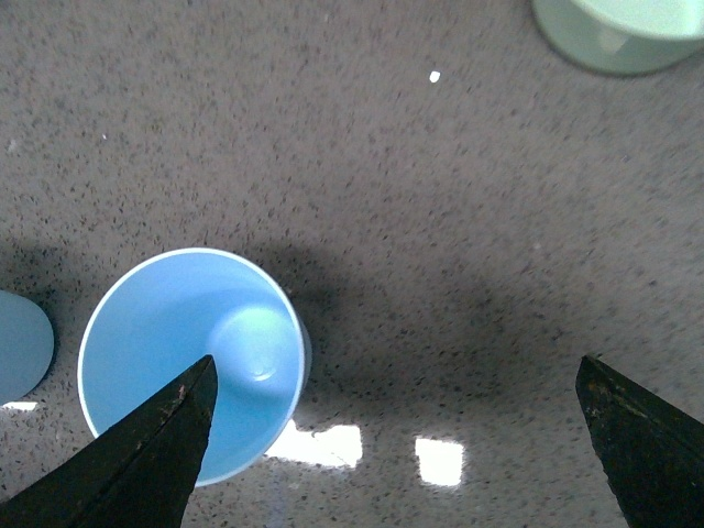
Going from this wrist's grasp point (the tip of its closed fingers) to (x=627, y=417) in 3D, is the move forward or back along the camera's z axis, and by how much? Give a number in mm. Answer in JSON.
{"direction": "back", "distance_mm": 17}

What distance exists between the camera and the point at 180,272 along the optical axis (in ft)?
0.541

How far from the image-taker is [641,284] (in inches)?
8.61

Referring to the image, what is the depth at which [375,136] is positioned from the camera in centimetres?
24.0

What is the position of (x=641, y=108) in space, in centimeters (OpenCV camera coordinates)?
(15.7, -8.7, 23.5)

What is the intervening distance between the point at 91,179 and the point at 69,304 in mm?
70

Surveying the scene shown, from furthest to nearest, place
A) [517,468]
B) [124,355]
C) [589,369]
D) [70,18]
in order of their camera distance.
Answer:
[70,18], [517,468], [124,355], [589,369]

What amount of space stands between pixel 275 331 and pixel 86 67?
0.197 metres

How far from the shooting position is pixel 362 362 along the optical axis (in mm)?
220

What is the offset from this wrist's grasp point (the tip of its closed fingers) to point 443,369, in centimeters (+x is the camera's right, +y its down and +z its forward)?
(3.7, 2.7, 11.7)

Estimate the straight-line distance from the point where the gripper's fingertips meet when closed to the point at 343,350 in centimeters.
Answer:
12.3

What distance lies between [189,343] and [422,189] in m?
0.141

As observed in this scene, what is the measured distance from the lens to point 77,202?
0.243m

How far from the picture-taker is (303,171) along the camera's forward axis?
9.41 inches

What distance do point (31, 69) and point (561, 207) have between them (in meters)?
0.316

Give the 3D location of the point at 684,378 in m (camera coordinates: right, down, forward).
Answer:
(0.160, 0.053, 0.210)

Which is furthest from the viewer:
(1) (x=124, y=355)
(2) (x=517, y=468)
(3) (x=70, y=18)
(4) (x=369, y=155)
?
(3) (x=70, y=18)

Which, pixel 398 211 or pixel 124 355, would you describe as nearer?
pixel 124 355

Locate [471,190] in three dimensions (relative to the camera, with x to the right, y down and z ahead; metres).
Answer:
(0.063, -0.042, 0.232)

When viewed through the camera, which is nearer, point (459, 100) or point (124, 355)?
point (124, 355)

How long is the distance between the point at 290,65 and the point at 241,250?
0.111m

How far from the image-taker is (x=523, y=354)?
21.6 cm

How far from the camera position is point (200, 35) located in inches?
10.17

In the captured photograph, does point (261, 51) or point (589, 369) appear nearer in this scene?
point (589, 369)

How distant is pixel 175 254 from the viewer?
14.9 centimetres

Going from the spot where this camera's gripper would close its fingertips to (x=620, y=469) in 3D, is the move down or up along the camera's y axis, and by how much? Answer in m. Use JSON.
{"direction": "down", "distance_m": 0.017}

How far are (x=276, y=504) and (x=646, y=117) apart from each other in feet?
0.911
